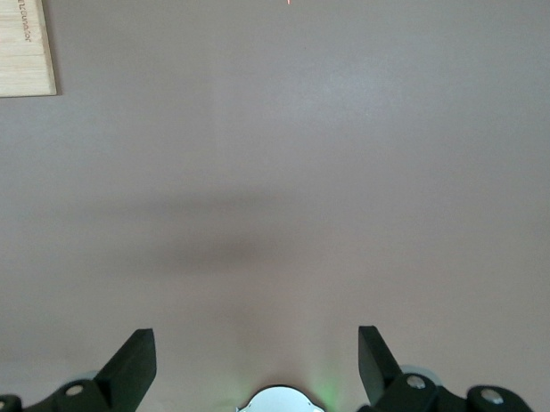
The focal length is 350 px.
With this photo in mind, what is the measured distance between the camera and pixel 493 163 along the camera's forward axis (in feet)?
2.017

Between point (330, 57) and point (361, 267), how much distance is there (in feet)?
1.276

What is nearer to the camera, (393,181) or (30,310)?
(393,181)

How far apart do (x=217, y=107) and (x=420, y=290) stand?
0.520 meters

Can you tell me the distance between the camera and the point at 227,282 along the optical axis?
26.82 inches

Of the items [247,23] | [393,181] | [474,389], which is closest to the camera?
[474,389]

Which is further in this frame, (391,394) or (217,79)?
(217,79)

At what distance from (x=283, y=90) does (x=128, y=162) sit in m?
0.311

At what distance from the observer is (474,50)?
578 millimetres

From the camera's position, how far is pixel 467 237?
64.4cm

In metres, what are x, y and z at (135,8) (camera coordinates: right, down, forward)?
(-0.237, -0.337, 0.587)

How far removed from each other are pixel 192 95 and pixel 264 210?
0.797 ft

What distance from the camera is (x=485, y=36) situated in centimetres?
57.3

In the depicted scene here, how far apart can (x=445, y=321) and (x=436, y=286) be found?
79 mm

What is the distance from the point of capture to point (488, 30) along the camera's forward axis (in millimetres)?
571

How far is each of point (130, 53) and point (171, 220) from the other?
0.303 metres

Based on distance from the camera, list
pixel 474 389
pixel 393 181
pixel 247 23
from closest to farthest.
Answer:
pixel 474 389 → pixel 247 23 → pixel 393 181

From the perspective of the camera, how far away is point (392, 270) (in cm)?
66.4

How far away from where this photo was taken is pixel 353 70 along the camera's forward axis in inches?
23.33

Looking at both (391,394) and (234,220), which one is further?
(234,220)

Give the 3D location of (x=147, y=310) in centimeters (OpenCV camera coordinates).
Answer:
(-25.9, 21.2, 70.0)

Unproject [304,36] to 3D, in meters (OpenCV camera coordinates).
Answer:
(0.050, -0.290, 0.584)

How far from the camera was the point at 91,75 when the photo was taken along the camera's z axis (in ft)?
2.004
